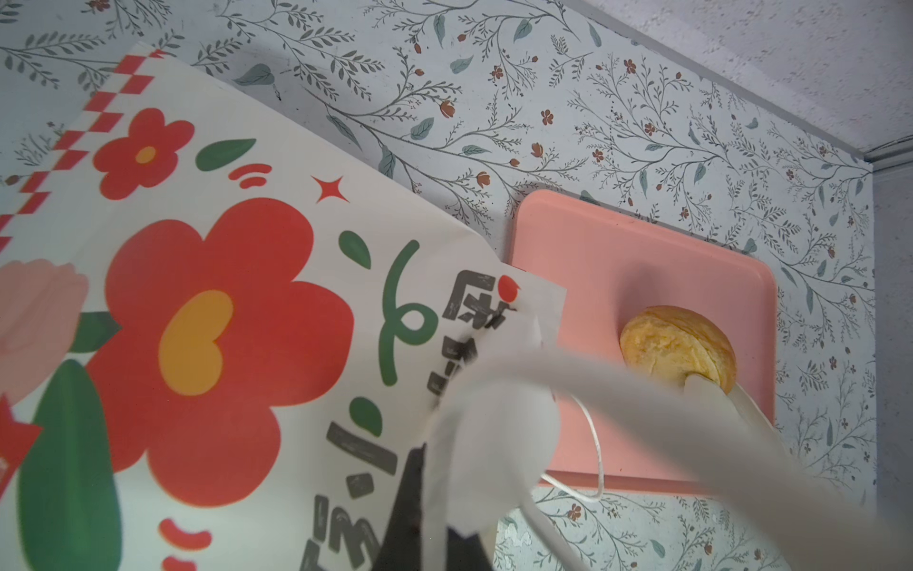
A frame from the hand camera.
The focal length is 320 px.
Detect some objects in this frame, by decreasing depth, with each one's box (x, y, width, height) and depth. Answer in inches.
pink tray: [511, 191, 266, 302], 14.1 in
bread bun: [620, 306, 117, 88], 11.7 in

